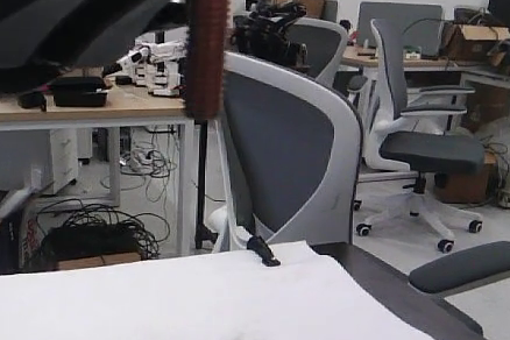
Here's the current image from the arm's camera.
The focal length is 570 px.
The physical width of the cardboard box near column 467, row 43 comes out to 0.20 meters.
The camera is separated from the cardboard box near column 467, row 43 by 3.41 meters.
